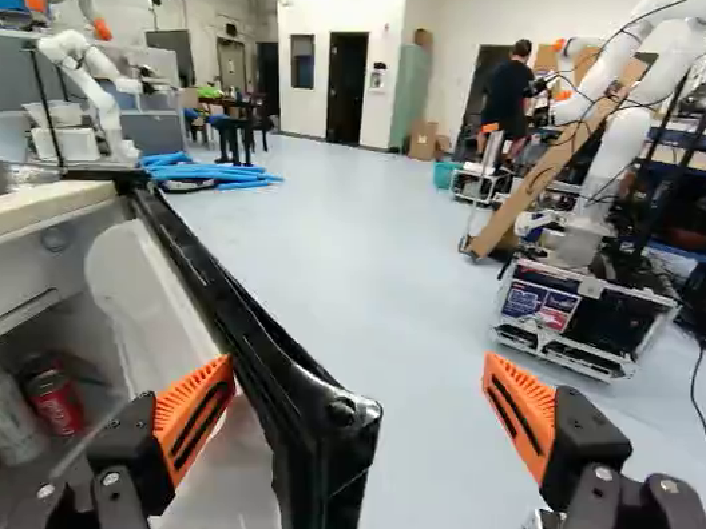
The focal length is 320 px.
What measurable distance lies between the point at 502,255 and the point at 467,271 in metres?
0.440

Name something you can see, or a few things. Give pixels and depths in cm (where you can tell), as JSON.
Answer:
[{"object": "silver can", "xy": [0, 416], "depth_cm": 41.5}, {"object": "drink cans", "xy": [55, 401], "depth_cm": 47.0}, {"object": "fridge door", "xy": [332, 473]}, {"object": "shelf", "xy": [14, 496]}]

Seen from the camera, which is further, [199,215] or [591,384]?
[199,215]

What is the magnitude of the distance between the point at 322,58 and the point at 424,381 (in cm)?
763.0

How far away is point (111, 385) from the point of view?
1.944ft

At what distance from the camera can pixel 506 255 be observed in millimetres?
2387

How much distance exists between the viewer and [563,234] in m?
1.458

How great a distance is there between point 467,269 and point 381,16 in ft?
20.209

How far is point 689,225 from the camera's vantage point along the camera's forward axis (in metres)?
1.734

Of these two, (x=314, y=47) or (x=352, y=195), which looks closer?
(x=352, y=195)

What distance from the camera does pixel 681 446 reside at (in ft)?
3.390

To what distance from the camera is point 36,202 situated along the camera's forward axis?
1.067 feet

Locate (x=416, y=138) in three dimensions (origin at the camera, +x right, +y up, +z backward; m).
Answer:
(1.230, 2.412, -6.345)

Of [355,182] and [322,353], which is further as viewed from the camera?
[355,182]

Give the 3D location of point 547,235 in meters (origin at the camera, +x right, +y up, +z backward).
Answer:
(0.918, 0.133, -1.497)

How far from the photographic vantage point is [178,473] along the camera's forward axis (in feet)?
0.398

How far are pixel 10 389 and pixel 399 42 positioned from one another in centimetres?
725.0

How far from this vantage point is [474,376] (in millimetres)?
1268
